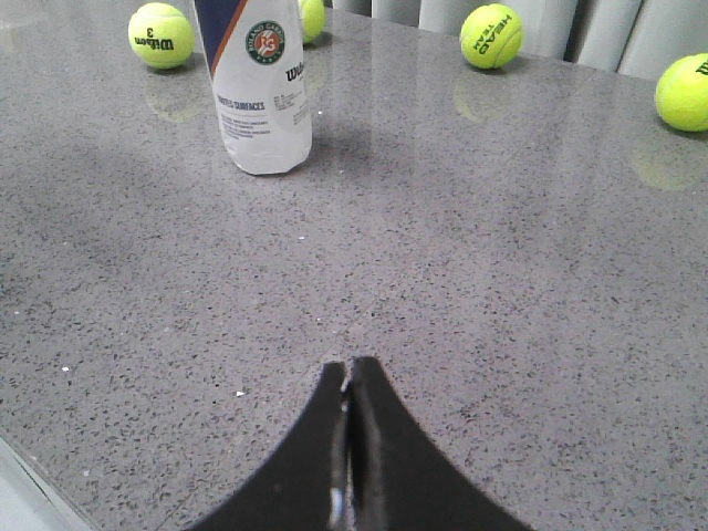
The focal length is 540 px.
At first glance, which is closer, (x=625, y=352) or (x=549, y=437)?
(x=549, y=437)

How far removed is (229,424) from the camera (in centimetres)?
27.9

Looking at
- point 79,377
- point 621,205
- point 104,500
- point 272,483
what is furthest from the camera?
point 621,205

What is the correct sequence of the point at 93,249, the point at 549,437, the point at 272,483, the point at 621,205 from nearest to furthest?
the point at 272,483
the point at 549,437
the point at 93,249
the point at 621,205

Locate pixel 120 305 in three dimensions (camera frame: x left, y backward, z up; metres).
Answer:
(0.144, -0.342, -0.033)

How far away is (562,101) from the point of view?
0.555 meters

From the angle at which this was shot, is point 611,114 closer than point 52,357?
No

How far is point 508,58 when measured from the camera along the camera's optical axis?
595 mm

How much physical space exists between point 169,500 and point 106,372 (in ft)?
0.290

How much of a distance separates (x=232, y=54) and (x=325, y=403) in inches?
13.23

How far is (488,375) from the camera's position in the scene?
11.88 inches

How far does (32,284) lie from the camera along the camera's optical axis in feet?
1.165

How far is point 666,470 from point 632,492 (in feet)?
0.075

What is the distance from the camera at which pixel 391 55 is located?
64.6 centimetres

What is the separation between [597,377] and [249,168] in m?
0.296

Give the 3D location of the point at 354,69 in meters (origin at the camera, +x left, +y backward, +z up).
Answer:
(-0.005, -0.616, 0.207)

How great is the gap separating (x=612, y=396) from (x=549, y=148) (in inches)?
10.18

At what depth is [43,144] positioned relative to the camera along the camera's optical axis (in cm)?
48.8

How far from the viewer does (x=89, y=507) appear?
0.249m

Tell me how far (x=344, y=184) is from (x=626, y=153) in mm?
251

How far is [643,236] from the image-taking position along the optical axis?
0.393 meters

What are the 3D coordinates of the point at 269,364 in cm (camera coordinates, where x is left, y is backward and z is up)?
(4.6, -30.7, -6.3)

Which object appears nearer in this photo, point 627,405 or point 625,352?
point 627,405
